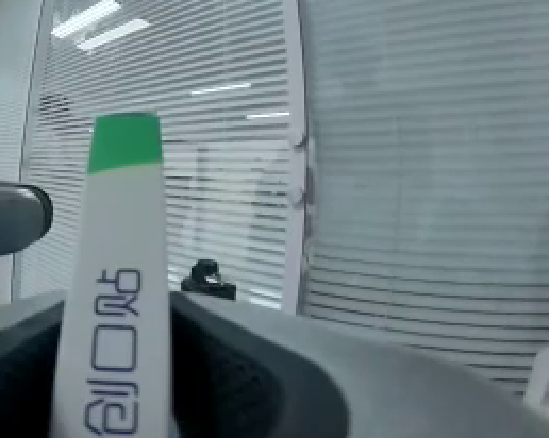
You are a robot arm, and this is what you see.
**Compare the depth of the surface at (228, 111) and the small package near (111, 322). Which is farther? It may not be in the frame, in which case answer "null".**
The surface at (228, 111)

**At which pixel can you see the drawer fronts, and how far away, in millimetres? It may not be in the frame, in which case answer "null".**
null

